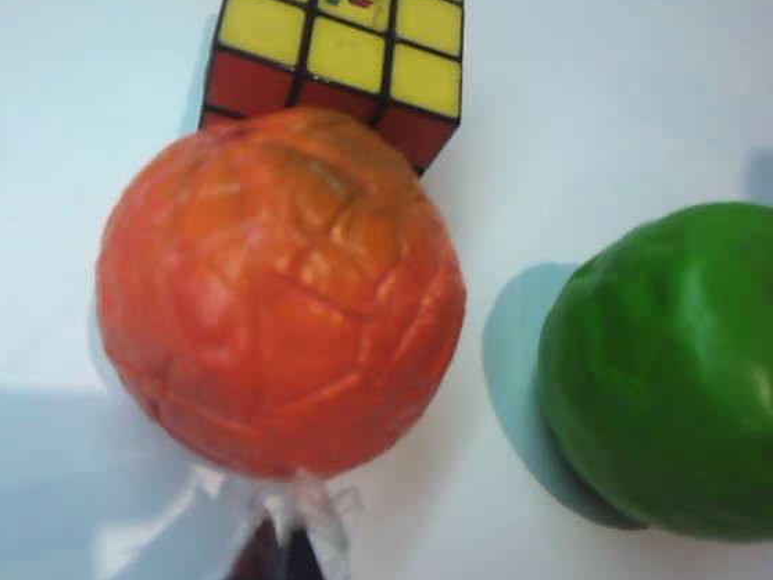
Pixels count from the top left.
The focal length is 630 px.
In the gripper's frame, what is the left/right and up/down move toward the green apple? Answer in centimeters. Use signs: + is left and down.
[-7.7, -0.2]
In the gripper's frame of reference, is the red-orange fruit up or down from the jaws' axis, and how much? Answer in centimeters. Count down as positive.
-3.2
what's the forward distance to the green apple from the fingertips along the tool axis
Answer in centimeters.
4.3
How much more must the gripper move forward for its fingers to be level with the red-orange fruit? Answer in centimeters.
2.1
